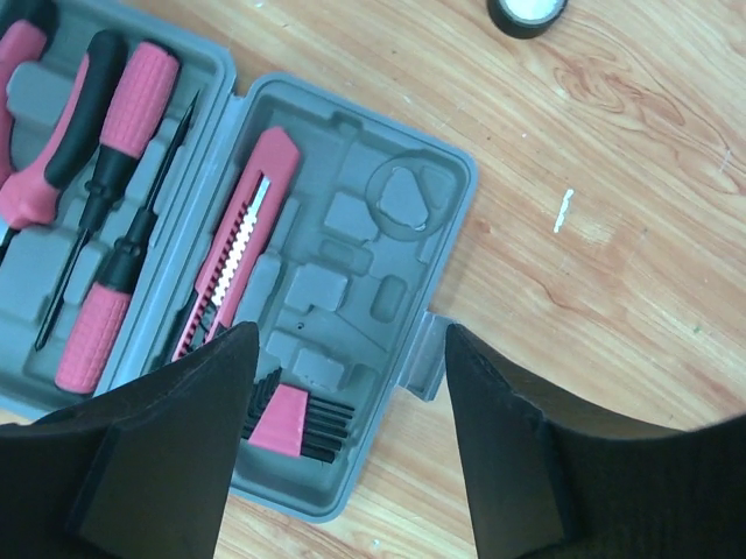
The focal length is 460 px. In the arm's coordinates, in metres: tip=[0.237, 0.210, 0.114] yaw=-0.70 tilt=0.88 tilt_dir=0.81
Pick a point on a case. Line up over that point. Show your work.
Case: at (345, 276)
Going straight down, the gripper lands at: (343, 316)
Offset right in the picture ≈ 0.001 m
Offset up in the picture ≈ 0.020 m
Picture right, in the arm's axes = (cos(yaw), sin(yaw)) = (cos(-0.70), sin(-0.70)) = (0.765, -0.644)
Picture up, in the arm's axes = (-sin(yaw), cos(yaw)) = (0.644, 0.765)
Move = offset right * picture right + offset up * picture up = 0.001 * (0.765, -0.644) + 0.020 * (0.644, 0.765) = (0.014, 0.015) m
New position = tip + move = (0.237, 0.210) + (0.014, 0.015) = (0.251, 0.225) m
Distance to move = sqrt(0.014^2 + 0.015^2) = 0.021 m
Lined up to begin with (within 0.02 m)? 0.021 >= 0.02, so no
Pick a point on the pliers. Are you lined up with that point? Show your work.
Pliers: at (29, 191)
Going straight down, the gripper lands at: (343, 316)
Offset right in the picture ≈ -0.150 m
Offset up in the picture ≈ 0.060 m
Picture right, in the arm's axes = (cos(yaw), sin(yaw)) = (cos(-0.70), sin(-0.70)) = (0.765, -0.644)
Picture up, in the arm's axes = (-sin(yaw), cos(yaw)) = (0.644, 0.765)
Move = offset right * picture right + offset up * picture up = -0.150 * (0.765, -0.644) + 0.060 * (0.644, 0.765) = (-0.076, 0.143) m
New position = tip + move = (0.237, 0.210) + (-0.076, 0.143) = (0.161, 0.353) m
Distance to move = sqrt((-0.076)^2 + 0.143^2) = 0.162 m
Lined up (within 0.02 m)? 0.162 >= 0.02, so no
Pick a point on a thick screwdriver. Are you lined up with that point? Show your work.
Thick screwdriver: at (99, 320)
Going straight down, the gripper lands at: (343, 316)
Offset right in the picture ≈ -0.117 m
Offset up in the picture ≈ -0.002 m
Picture right, in the arm's axes = (cos(yaw), sin(yaw)) = (cos(-0.70), sin(-0.70)) = (0.765, -0.644)
Picture up, in the arm's axes = (-sin(yaw), cos(yaw)) = (0.644, 0.765)
Move = offset right * picture right + offset up * picture up = -0.117 * (0.765, -0.644) + (-0.002) * (0.644, 0.765) = (-0.091, 0.074) m
New position = tip + move = (0.237, 0.210) + (-0.091, 0.074) = (0.146, 0.284) m
Distance to move = sqrt((-0.091)^2 + 0.074^2) = 0.117 m
Lined up (within 0.02 m)? 0.117 >= 0.02, so no
